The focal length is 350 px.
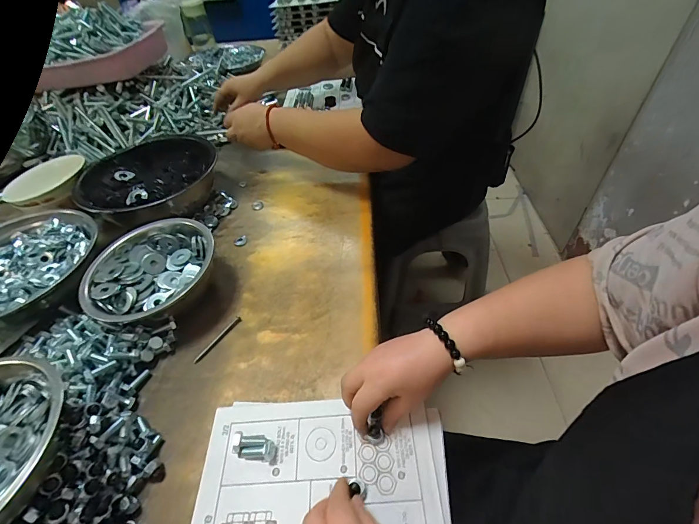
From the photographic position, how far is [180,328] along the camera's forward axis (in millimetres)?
470

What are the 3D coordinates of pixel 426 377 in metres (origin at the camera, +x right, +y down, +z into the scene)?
(0.070, 0.105, 0.318)

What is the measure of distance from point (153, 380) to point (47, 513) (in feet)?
0.483

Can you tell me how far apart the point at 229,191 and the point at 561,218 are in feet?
4.905

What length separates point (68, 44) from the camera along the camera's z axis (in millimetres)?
745

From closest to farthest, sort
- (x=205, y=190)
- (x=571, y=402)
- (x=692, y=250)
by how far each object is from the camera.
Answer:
1. (x=692, y=250)
2. (x=205, y=190)
3. (x=571, y=402)

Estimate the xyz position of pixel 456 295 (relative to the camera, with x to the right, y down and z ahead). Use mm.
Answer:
(422, 131, 1381)

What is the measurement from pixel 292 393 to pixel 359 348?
0.309 feet

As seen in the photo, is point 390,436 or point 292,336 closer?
point 390,436

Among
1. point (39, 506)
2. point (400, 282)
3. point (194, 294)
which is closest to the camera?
point (39, 506)

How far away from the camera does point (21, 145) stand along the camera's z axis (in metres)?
0.777

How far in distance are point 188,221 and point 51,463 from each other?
31.9 cm

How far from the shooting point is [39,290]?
1.596 ft

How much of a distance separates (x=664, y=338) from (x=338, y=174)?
58.2cm

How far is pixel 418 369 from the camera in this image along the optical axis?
0.317m

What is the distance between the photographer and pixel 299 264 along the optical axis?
0.542m

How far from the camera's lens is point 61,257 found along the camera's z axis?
54.4 cm

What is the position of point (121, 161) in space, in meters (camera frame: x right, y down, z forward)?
(-0.441, -0.193, 0.674)

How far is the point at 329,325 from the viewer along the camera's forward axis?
0.460 meters

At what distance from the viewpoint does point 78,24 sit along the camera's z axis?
748mm

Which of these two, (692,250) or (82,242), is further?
(82,242)

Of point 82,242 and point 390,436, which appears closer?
point 390,436

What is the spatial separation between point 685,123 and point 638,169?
276mm
